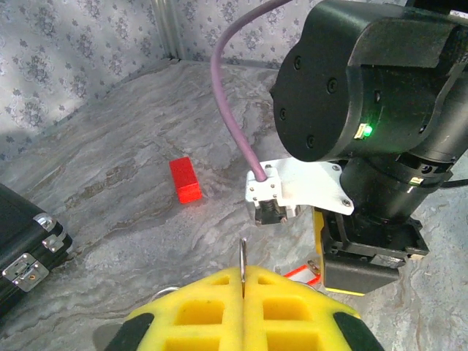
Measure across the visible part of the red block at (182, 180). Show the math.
Actual size ≈ 2.9 cm
Opposite edges: (175, 183), (196, 176)
Size in the image = √((196 − 175)² + (183 − 176)²) = 22 px
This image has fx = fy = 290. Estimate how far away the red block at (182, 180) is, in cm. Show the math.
Distance = focal length × actual size ÷ size in the image = 290 × 2.9 ÷ 22 = 38.2 cm
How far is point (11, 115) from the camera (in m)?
0.514
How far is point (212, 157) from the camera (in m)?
0.450
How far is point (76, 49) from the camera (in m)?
0.593
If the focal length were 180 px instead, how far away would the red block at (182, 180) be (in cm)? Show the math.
Distance = focal length × actual size ÷ size in the image = 180 × 2.9 ÷ 22 = 23.7 cm
